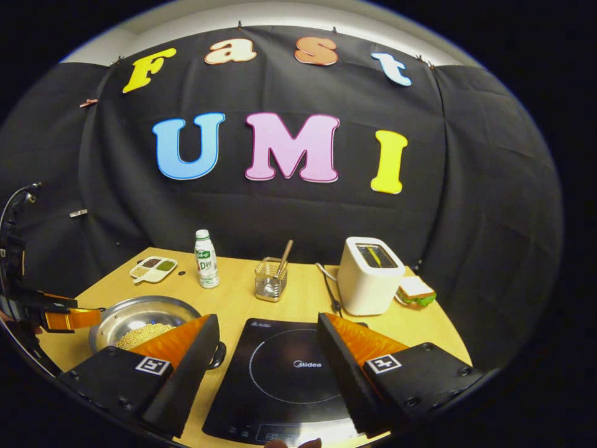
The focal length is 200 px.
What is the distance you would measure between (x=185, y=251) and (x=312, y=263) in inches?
24.70

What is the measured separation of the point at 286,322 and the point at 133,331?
0.370 metres

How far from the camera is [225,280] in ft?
2.071

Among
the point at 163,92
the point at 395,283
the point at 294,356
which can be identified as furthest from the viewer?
the point at 163,92

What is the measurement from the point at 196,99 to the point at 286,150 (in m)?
0.499

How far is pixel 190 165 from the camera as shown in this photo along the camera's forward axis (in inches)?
28.91

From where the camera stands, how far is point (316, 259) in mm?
952

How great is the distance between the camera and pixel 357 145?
805 millimetres

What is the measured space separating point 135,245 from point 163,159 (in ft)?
1.612

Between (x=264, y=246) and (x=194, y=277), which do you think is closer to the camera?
(x=194, y=277)

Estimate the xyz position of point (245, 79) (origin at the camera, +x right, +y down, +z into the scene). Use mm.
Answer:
(-204, -762, 671)

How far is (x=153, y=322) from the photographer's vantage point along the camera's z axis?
1.061 ft

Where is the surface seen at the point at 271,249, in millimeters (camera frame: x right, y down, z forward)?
(-125, 137, 921)

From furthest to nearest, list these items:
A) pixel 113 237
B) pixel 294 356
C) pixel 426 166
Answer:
pixel 426 166
pixel 113 237
pixel 294 356

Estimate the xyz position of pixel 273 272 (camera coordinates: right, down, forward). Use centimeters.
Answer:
(-7.4, 17.3, 60.4)

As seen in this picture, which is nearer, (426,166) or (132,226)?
(132,226)

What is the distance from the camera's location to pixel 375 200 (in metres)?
0.879

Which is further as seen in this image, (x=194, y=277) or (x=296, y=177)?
(x=296, y=177)

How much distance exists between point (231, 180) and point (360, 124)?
653 millimetres

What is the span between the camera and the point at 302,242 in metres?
0.921

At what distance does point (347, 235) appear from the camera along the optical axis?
3.032 feet

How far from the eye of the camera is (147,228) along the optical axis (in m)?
0.739

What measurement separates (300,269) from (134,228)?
797 mm
